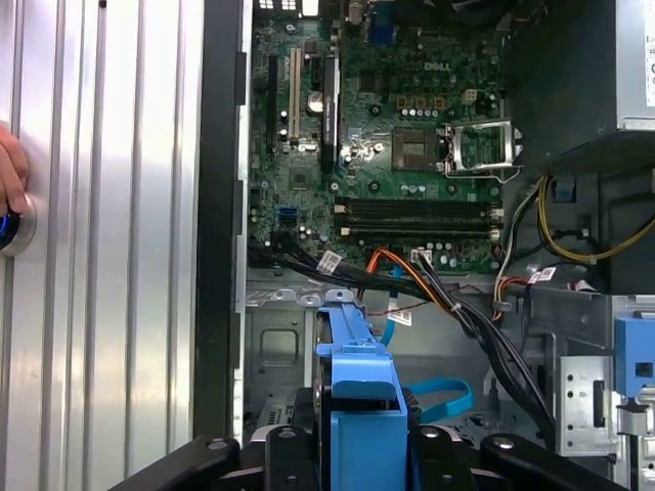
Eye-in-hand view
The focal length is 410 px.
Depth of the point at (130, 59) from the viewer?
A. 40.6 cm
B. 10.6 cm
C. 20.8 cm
A. 40.6 cm
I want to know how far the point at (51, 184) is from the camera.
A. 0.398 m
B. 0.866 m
A. 0.398 m
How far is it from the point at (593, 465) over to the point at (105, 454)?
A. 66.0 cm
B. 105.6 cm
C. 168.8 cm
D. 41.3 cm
D. 41.3 cm
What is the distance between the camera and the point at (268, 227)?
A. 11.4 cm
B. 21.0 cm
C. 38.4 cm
C. 38.4 cm
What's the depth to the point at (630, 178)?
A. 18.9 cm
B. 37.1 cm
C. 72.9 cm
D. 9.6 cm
B. 37.1 cm
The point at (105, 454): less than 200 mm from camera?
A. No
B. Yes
A. No
